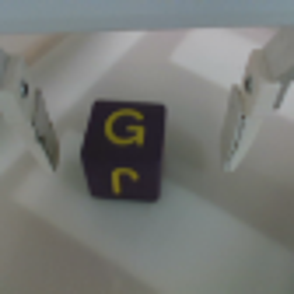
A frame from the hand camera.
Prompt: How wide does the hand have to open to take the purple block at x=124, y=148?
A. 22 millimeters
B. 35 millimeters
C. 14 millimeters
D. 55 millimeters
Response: B

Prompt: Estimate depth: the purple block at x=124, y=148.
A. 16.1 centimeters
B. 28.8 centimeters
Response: A

